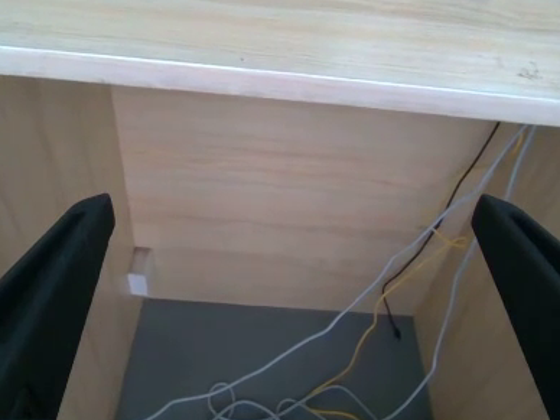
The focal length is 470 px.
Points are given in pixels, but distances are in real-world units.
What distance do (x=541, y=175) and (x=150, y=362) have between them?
926 millimetres

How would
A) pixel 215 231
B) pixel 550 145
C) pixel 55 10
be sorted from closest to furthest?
pixel 55 10 < pixel 550 145 < pixel 215 231

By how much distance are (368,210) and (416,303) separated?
1.207ft

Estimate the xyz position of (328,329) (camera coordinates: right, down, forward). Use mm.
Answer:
(125, 312, 1256)

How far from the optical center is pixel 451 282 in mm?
1114

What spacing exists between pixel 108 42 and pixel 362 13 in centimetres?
18.2

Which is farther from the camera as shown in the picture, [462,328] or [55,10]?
[462,328]

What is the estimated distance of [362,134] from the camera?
913 millimetres

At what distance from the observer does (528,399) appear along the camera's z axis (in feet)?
2.705

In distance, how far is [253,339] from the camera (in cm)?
122.3

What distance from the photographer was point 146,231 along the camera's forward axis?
1.091m

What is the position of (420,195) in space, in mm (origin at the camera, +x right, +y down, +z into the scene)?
(292, -29, 1019)

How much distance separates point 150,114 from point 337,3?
58.5 cm

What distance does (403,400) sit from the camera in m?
1.159

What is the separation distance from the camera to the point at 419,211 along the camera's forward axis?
3.445 ft

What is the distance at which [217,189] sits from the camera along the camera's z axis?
3.290 feet

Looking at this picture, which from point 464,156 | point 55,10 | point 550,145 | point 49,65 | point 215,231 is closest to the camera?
point 49,65

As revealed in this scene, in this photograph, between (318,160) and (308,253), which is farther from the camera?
(308,253)

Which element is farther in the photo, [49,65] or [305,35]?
[305,35]

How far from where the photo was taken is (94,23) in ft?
0.949

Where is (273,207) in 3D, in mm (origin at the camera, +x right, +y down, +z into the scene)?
(-14, -6, 1041)

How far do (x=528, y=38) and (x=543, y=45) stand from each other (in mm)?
12

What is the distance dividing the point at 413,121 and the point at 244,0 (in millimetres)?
617
